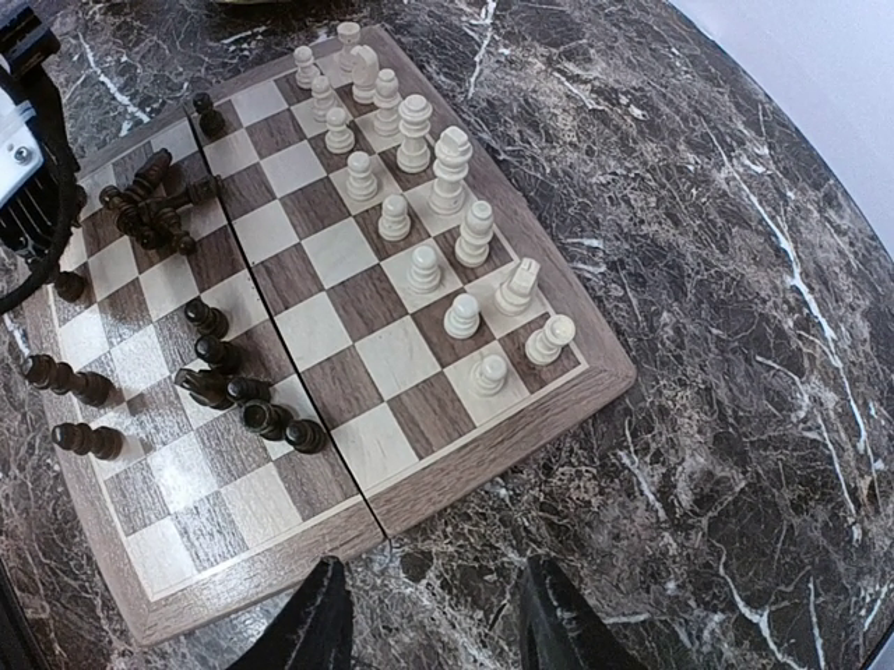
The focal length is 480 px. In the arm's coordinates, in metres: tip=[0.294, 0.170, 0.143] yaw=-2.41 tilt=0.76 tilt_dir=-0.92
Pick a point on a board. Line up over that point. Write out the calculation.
Board: pixel (559, 405)
Going straight down, the gripper lands at: (417, 530)
Gap right in the image ≈ 0.066 m
Gap up in the image ≈ 0.055 m
Image right, in the arm's axes = (cos(yaw), sin(yaw)) = (cos(-2.41), sin(-2.41)) = (-0.744, -0.668)
Image up, in the arm's axes = (-sin(yaw), cos(yaw)) = (0.668, -0.744)
Move = gap right × image right + gap up × image up = 0.066 × (-0.744, -0.668) + 0.055 × (0.668, -0.744) = (-0.012, -0.085) m
Goal = tip + move = (0.294, 0.170) + (-0.012, -0.085) = (0.282, 0.085) m
Distance to move = √((-0.012)² + (-0.085)²) = 0.086 m
Lined up to begin with (within 0.02 m)? 0.086 ≥ 0.02, so no
